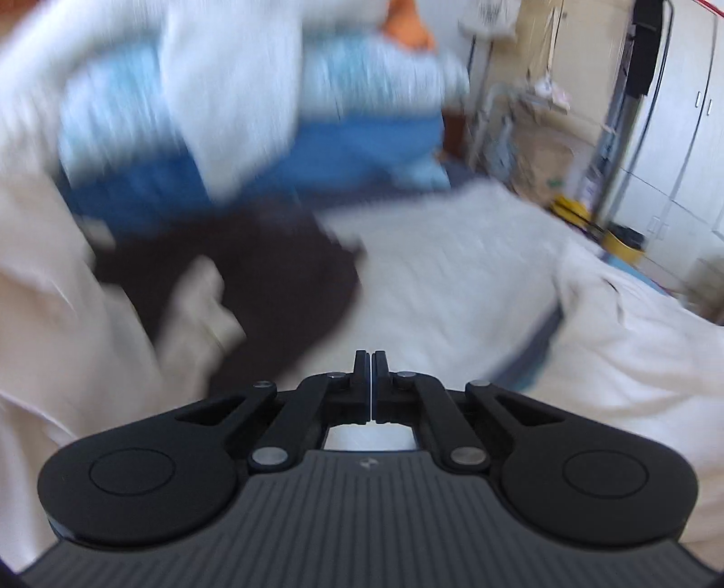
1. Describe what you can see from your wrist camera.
My black gripper is at the bottom of the view, facing a pale surface strewn with white, dark and blue fabric. Bulky blue and white bedding or cloth is piled up at the upper left. Beyond it, out of focus, there are white cupboard doors and assorted items on the floor.
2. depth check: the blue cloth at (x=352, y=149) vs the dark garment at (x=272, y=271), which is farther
The blue cloth
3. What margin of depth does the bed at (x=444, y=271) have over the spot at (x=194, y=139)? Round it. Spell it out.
Fourteen centimetres
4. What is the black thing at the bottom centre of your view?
It is my own two-fingered gripper.
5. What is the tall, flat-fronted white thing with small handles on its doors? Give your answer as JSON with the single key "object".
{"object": "cupboard"}
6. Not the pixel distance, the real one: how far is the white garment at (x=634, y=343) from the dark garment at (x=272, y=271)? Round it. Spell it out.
Forty-eight centimetres
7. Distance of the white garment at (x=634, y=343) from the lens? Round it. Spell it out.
Thirty-five centimetres
